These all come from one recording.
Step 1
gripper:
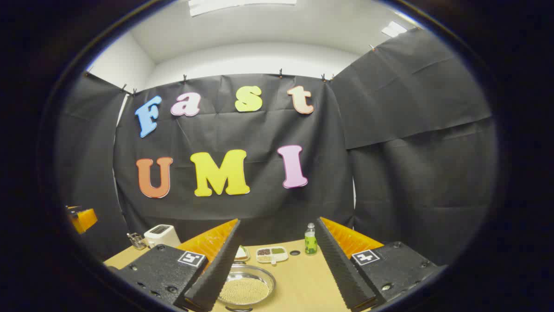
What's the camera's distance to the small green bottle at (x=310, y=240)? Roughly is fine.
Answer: ~0.59m
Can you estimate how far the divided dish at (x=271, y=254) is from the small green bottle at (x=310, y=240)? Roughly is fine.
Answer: ~0.23m
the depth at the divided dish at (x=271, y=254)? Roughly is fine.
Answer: ~0.61m
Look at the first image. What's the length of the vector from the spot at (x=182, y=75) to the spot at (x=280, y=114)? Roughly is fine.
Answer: ~1.06m
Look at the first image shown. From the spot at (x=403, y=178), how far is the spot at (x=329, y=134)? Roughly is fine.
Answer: ~0.66m
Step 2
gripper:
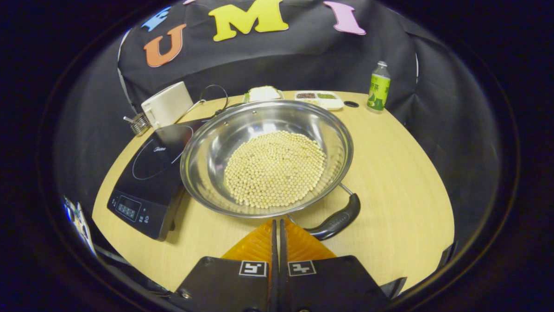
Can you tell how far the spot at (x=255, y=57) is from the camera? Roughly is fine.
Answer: ~0.56m
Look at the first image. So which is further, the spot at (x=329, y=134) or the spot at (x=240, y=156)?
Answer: the spot at (x=329, y=134)
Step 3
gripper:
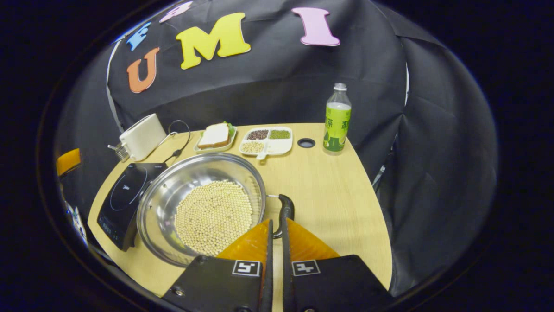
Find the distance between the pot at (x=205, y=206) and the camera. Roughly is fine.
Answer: ~0.29m
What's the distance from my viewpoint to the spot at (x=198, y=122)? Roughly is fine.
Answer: ~0.71m
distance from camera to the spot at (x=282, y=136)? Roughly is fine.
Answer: ~0.50m
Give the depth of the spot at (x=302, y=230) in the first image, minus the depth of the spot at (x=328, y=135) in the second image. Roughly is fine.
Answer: 0.69m
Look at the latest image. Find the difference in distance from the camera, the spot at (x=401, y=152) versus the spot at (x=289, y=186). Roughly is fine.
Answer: ~0.29m
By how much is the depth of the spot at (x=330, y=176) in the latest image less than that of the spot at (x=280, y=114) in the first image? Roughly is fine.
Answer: 0.70m
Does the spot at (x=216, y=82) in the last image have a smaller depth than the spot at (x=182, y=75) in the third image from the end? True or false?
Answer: true
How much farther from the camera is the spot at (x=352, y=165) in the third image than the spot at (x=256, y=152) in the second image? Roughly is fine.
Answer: 0.08m
